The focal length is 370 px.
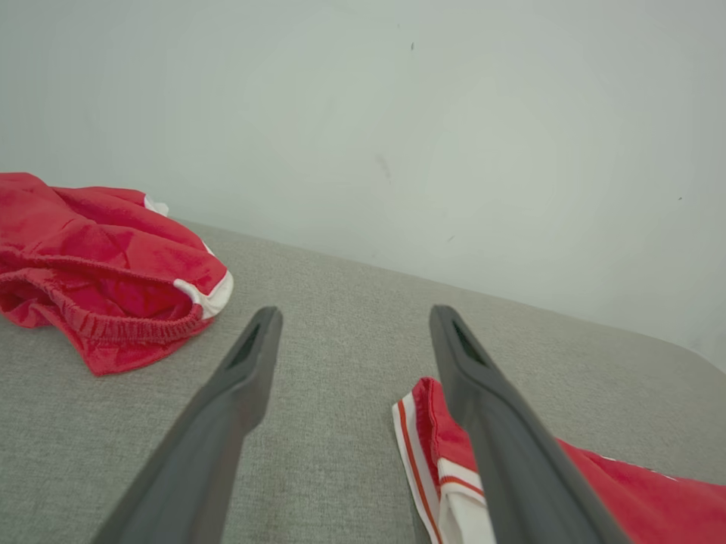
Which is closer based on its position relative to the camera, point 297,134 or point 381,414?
point 381,414

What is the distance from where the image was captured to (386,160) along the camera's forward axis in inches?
22.81

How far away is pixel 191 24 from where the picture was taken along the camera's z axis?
464mm

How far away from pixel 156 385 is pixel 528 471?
0.198 meters

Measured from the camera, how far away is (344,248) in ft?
2.106

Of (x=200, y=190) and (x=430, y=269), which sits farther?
(x=430, y=269)

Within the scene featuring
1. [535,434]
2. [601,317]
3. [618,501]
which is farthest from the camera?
[601,317]

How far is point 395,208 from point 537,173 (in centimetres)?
23.7

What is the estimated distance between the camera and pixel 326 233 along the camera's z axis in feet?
2.046

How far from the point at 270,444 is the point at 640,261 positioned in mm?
809

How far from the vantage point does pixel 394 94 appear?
536 millimetres

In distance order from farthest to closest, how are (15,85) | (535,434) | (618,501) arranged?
(15,85), (618,501), (535,434)

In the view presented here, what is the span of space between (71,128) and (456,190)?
1.898 ft

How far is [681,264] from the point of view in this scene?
2.458ft

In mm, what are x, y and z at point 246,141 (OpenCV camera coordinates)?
(-169, -190, 538)

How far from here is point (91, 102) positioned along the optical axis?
1.599 feet

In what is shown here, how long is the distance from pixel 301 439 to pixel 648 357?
0.501 m

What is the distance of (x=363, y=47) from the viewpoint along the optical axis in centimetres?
50.3

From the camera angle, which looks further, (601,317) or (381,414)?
(601,317)

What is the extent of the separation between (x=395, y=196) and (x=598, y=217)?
0.372 m

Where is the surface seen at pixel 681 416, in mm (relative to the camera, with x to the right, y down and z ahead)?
(321, 146, 367)

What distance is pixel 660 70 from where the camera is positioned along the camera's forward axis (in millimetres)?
566

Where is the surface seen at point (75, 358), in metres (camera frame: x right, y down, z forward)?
(-0.160, 0.048, 0.193)
